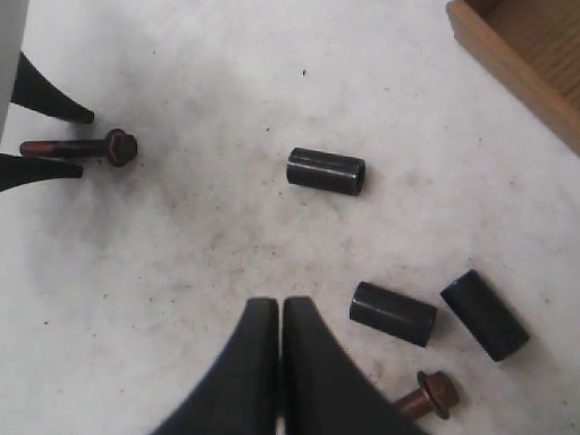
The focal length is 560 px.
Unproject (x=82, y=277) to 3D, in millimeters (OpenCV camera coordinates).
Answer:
(-112, 32, 303)

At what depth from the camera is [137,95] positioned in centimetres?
30.2

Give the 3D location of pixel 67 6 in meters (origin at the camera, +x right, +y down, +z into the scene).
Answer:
(-0.132, -0.125, 0.323)

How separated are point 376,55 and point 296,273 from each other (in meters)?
0.111

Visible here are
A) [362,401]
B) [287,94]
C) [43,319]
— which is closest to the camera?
[362,401]

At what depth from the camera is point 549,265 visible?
0.234 metres

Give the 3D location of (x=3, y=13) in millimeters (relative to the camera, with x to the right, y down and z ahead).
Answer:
(-88, -63, 168)

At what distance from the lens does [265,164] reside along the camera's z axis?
27.6 cm

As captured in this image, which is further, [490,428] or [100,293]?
[100,293]

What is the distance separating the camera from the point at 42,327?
0.307 meters

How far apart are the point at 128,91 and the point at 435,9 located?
16.7 centimetres

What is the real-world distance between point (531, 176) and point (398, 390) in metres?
0.108

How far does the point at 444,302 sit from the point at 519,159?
0.228 feet

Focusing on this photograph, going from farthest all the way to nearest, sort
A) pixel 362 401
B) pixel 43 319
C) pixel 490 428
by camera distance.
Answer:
pixel 43 319, pixel 490 428, pixel 362 401

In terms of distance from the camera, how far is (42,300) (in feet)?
1.014

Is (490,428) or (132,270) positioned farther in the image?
(132,270)

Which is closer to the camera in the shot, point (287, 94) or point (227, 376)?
point (227, 376)

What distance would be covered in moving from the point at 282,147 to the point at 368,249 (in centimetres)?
6.6

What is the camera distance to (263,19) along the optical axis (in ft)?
0.928

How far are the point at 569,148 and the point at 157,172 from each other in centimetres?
19.7

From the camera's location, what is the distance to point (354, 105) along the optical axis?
0.264 meters

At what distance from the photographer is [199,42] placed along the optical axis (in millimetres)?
293

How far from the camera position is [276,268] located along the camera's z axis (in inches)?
10.62
